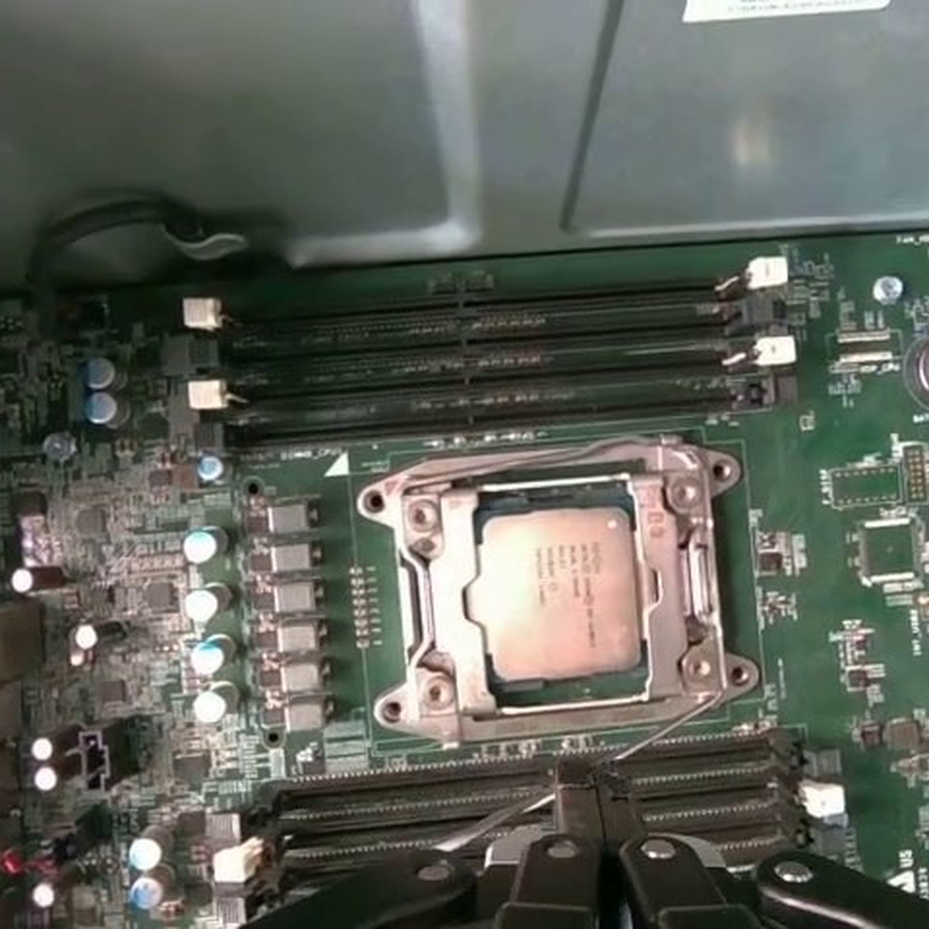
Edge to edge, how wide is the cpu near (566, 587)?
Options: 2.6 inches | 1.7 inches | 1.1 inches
1.7 inches
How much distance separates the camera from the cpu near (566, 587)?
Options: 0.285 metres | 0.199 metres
0.199 metres
